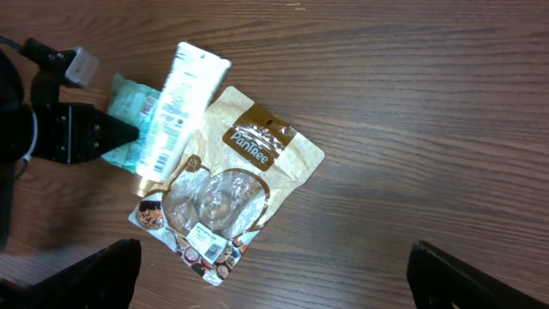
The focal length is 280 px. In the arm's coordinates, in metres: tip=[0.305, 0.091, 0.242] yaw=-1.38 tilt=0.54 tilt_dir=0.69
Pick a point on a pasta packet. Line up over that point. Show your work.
Pasta packet: pixel (250, 159)
Going straight down, the gripper lands at: (329, 190)
Error right in the image ≈ -0.095 m
Error up in the image ≈ 0.037 m
Image right, in the arm's axes = (cos(yaw), sin(yaw)) = (cos(-1.38), sin(-1.38)) = (0.190, -0.982)
Image up, in the arm's axes = (-sin(yaw), cos(yaw)) = (0.982, 0.190)
Move = error right * image right + error up * image up = -0.095 * (0.190, -0.982) + 0.037 * (0.982, 0.190) = (0.018, 0.100) m
Target = tip + move = (0.305, 0.091) + (0.018, 0.100) = (0.323, 0.191) m
Distance to move = sqrt(0.018^2 + 0.100^2) = 0.102 m
Already lined up (within 0.02 m)? 0.102 >= 0.02, so no
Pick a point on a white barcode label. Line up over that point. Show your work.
White barcode label: pixel (208, 244)
Going straight down, the gripper lands at: (329, 190)
Error right in the image ≈ -0.154 m
Error up in the image ≈ -0.074 m
Image right, in the arm's axes = (cos(yaw), sin(yaw)) = (cos(-1.38), sin(-1.38)) = (0.190, -0.982)
Image up, in the arm's axes = (-sin(yaw), cos(yaw)) = (0.982, 0.190)
Move = error right * image right + error up * image up = -0.154 * (0.190, -0.982) + (-0.074) * (0.982, 0.190) = (-0.102, 0.137) m
Target = tip + move = (0.305, 0.091) + (-0.102, 0.137) = (0.203, 0.228) m
Distance to move = sqrt((-0.102)^2 + 0.137^2) = 0.171 m
Already lined up (within 0.02 m)? 0.171 >= 0.02, so no
